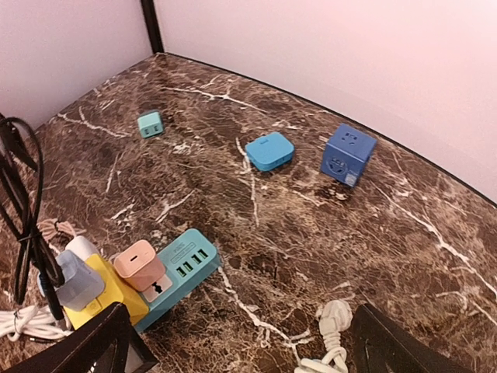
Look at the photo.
- Does the left half of the photo contain less or more of the pink charger than the right half?
- More
- Counting pixel columns from the left edge, does the pink charger come before the middle column?
- Yes
- When laying out callouts, which side of the teal power strip, left or right, is farther from the gripper?
- Left
